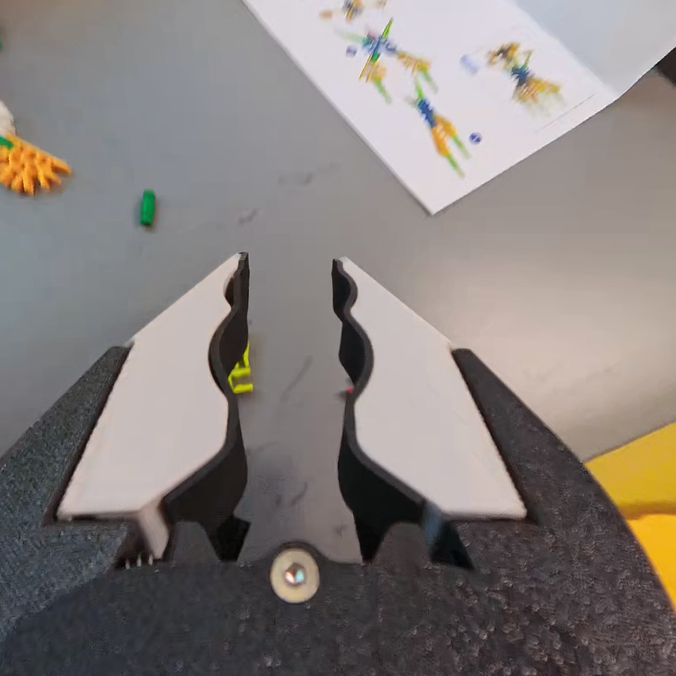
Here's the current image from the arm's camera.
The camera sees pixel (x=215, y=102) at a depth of 21.9 centimeters.
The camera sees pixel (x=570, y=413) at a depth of 20.6 centimeters.
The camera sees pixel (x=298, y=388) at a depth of 18.9 centimeters.
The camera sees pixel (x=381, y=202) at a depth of 21.9 centimeters.
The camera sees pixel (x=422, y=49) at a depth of 24.9 centimeters.
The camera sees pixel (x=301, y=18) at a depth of 24.3 centimeters.
